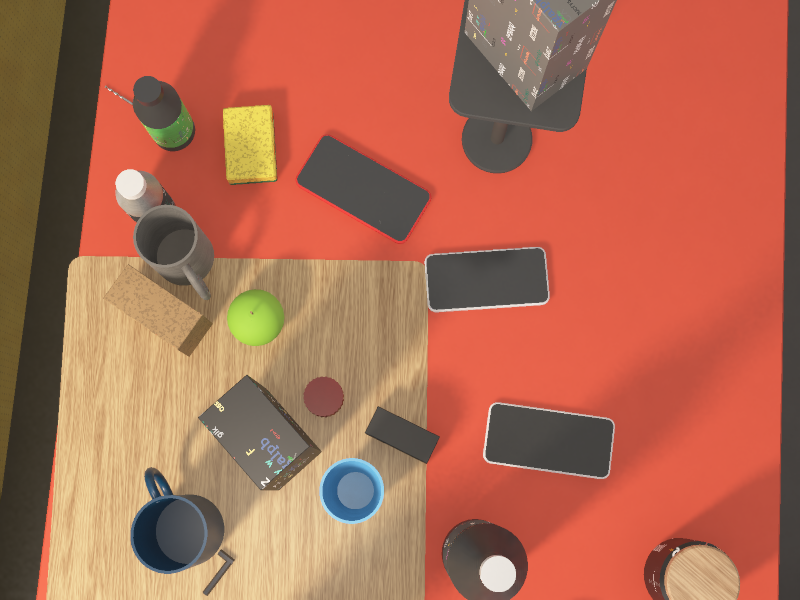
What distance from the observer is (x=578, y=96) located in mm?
1007

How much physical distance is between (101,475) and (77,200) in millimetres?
918

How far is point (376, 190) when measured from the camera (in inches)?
51.50

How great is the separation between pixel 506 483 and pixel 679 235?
35.4cm

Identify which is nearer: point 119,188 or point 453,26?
point 119,188

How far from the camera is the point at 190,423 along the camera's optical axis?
4.169 feet

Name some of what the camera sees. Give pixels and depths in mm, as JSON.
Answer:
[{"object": "phone", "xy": [486, 279], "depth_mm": 1289}, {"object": "bottle", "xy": [163, 113], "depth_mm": 1219}]

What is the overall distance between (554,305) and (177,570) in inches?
20.15

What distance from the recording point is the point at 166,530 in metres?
1.247

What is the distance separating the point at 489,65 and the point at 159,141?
0.457m

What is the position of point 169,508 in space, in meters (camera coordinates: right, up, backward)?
(-0.259, -0.234, -1.251)

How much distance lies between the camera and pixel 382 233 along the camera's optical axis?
4.266 ft

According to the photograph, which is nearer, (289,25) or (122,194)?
(122,194)

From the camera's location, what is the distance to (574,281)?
1.298 m

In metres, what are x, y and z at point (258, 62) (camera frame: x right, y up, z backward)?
(-0.170, 0.286, -1.343)

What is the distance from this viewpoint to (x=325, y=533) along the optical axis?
4.101 ft

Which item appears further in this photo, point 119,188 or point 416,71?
point 416,71

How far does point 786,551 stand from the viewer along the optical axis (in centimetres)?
194.7
